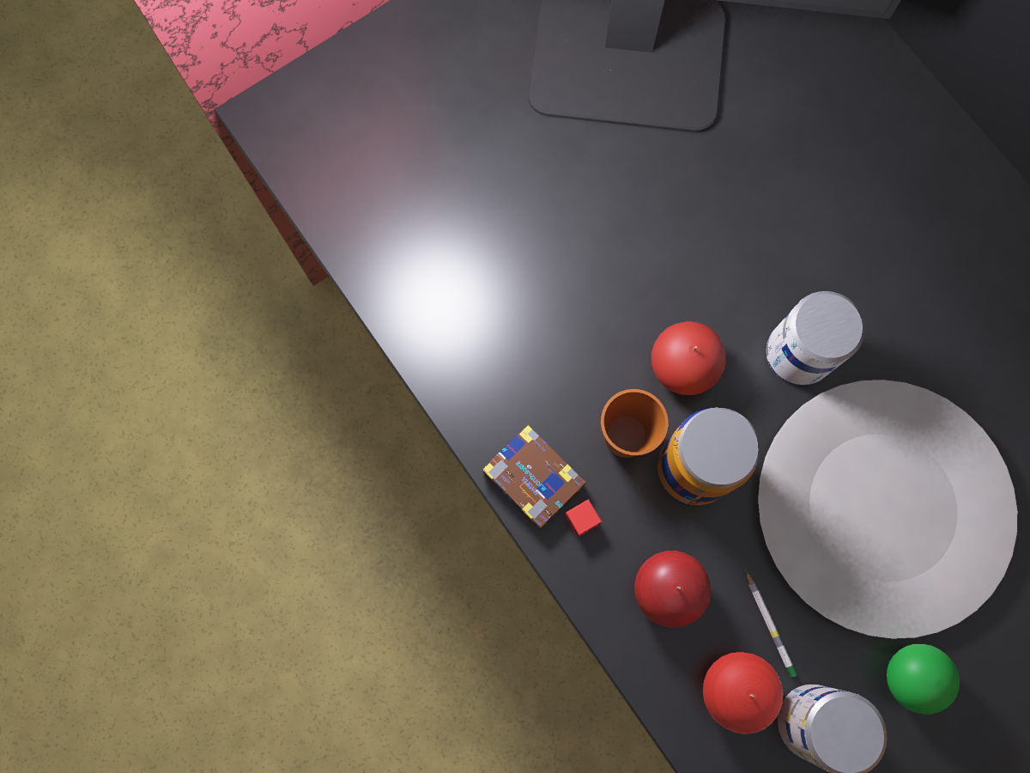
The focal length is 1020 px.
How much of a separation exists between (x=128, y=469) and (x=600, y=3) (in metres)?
1.096

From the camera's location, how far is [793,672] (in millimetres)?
1031

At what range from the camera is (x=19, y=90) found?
6.164 ft

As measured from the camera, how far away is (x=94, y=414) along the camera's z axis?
5.725 feet

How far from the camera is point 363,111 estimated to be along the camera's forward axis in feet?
3.861

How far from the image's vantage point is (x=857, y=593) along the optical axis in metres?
1.046

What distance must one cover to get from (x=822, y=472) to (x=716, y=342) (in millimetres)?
184

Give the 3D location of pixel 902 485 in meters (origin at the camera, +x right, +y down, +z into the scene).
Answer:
(0.410, 0.105, 1.076)

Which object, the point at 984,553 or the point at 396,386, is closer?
the point at 984,553

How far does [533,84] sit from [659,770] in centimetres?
107.7

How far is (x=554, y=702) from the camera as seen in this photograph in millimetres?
1639

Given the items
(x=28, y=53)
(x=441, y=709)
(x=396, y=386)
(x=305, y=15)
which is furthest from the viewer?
(x=28, y=53)

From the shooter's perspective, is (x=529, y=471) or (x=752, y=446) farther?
(x=529, y=471)

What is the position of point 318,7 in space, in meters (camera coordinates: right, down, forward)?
(-0.220, -0.424, 1.137)

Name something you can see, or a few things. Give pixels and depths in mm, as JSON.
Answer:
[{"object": "can", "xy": [815, 337], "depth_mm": 1002}]

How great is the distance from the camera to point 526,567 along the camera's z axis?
168.6cm

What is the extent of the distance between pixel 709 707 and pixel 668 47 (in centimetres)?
73.2

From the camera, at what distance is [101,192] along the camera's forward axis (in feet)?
6.017
